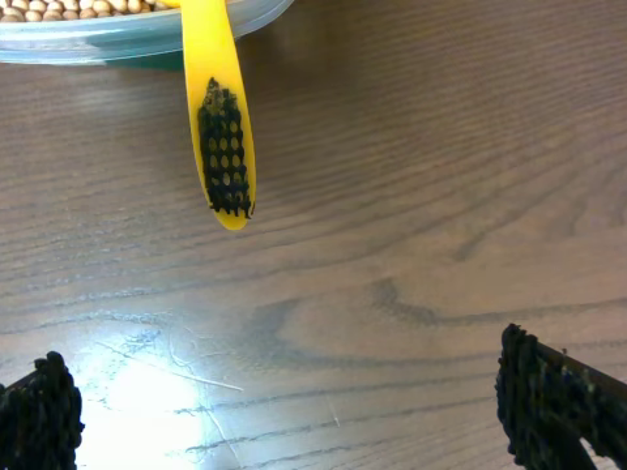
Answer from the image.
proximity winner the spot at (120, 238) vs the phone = not in this picture
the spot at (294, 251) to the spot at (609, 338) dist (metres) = 0.218
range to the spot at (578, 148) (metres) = 0.287
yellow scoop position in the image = (214, 131)
